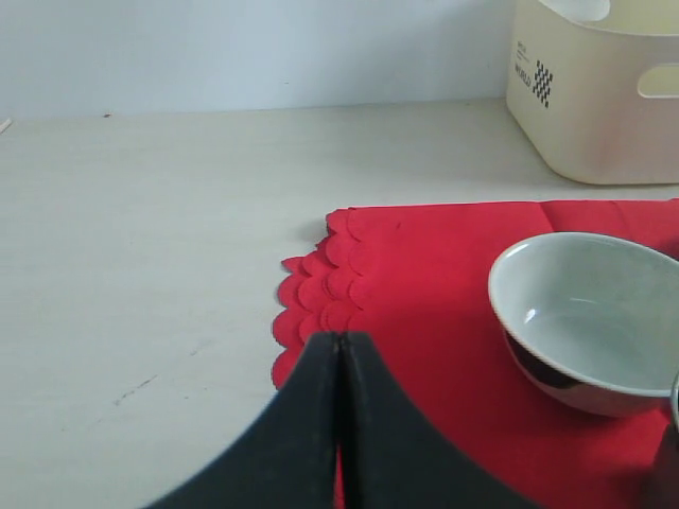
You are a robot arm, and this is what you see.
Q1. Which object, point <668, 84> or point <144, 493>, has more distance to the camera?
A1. Point <668, 84>, by depth.

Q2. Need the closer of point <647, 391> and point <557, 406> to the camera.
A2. Point <647, 391> is nearer.

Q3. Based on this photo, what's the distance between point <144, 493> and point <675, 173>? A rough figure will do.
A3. The distance is about 472 mm.

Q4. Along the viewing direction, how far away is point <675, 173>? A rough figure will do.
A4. I'd estimate 458 mm.

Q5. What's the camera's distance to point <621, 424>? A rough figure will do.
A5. Around 276 mm.

